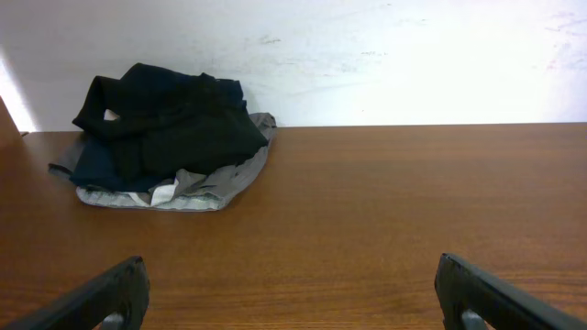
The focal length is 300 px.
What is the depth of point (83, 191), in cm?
39.9
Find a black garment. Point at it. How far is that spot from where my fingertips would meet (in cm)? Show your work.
Where the fingertips would meet: at (291, 271), depth ~ 9.5 cm
Black garment: at (184, 127), depth ~ 43.0 cm
Forward = object depth - fingertip depth = 43.0 - 9.5 = 33.5 cm
Right of the fingertips ~ -15.7 cm
Down from the fingertips ~ -8.9 cm
Distance = sqrt(forward**2 + right**2 + down**2) = sqrt(33.5**2 + (-15.7)**2 + (-8.9)**2) = 38.1 cm
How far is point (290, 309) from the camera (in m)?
0.267
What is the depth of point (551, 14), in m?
0.520
